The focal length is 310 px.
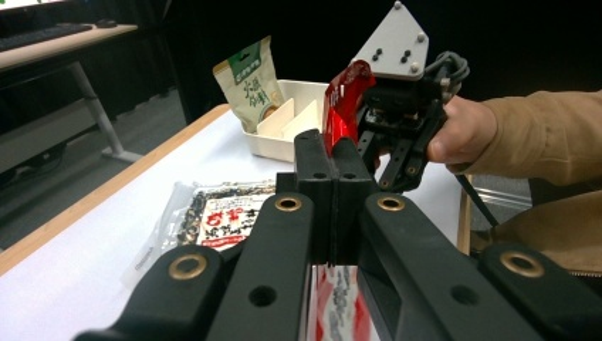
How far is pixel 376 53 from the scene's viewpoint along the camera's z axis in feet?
0.787

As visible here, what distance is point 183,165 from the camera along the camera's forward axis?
1.809 ft

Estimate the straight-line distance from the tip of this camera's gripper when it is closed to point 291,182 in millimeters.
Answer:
13

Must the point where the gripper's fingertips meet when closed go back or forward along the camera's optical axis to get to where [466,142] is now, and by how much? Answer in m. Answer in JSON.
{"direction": "forward", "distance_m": 0.152}

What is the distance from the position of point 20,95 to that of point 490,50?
2.257 meters

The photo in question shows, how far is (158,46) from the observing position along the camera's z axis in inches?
100.55

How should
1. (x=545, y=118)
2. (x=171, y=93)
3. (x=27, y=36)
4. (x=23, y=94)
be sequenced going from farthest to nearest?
(x=171, y=93) > (x=23, y=94) > (x=27, y=36) > (x=545, y=118)

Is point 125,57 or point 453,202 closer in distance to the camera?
point 453,202

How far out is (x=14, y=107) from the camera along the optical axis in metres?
1.692

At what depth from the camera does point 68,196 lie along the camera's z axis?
5.282 feet

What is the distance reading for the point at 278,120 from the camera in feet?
1.850

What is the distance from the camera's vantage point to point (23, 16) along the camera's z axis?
1.493 meters

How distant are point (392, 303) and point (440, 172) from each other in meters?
0.452

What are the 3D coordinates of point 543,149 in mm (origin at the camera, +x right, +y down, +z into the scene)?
(236, -20, 298)

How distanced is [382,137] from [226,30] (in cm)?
111.7

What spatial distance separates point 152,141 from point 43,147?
586mm

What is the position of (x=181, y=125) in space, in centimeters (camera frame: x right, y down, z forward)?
(-85.3, -32.1, 218.9)

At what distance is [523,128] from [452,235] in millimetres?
149

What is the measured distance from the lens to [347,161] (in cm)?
9.8

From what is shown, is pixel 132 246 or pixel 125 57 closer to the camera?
pixel 132 246

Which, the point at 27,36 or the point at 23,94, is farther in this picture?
the point at 23,94

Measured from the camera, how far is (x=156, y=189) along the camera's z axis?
1.640 ft

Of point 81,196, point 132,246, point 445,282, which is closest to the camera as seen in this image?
point 445,282

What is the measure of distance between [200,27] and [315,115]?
968 millimetres

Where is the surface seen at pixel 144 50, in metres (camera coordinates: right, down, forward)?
(-1.254, -0.963, 2.448)

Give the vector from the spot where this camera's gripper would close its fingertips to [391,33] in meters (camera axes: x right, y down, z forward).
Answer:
(0.066, -0.102, 0.131)

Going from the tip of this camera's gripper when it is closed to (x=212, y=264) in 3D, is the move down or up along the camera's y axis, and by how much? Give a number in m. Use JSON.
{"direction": "down", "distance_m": 0.023}
